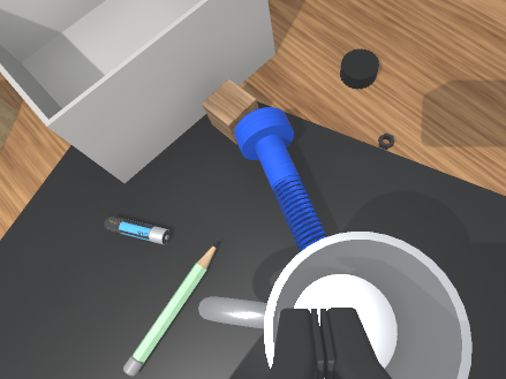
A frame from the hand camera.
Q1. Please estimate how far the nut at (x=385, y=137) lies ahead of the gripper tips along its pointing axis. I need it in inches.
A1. 6.2 inches

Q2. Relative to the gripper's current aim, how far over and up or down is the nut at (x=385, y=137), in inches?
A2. right 2.5 inches, up 0.9 inches

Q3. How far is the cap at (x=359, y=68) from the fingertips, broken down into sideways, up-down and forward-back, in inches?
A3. right 1.8 inches, up 2.7 inches, forward 7.5 inches

